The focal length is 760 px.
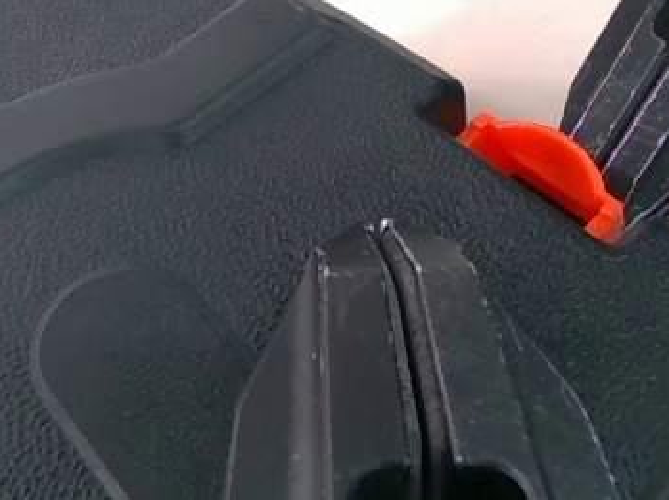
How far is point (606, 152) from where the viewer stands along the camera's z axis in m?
0.138

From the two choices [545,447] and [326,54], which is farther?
[326,54]

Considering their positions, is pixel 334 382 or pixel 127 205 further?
pixel 127 205

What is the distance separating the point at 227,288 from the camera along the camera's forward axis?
106 mm

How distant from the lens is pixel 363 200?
0.115 m

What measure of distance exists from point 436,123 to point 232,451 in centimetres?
8.1

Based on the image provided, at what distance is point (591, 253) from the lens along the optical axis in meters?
0.112

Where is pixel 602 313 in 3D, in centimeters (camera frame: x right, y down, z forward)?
(3.7, 0.9, 10.7)

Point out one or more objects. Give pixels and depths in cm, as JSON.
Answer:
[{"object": "latch", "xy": [535, 156], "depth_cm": 12.2}]

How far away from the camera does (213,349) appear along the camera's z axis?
0.101 m

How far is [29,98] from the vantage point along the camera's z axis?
0.129m

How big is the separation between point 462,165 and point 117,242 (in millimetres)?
54

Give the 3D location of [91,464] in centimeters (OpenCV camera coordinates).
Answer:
(-3.0, 2.6, 9.2)

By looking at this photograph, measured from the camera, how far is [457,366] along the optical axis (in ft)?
0.219

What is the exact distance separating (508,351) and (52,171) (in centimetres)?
8.2

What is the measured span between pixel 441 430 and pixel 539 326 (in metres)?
0.048

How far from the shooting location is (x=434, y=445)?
6.2 centimetres

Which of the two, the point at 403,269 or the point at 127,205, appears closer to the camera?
the point at 403,269
